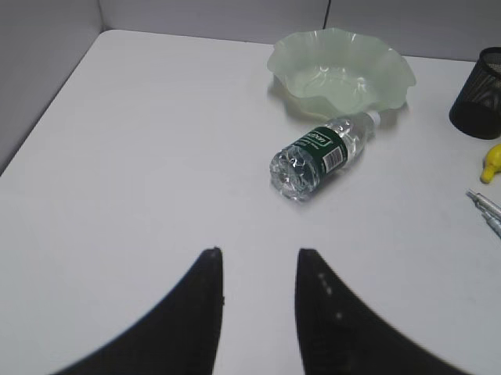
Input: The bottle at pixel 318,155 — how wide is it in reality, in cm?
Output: 5.9 centimetres
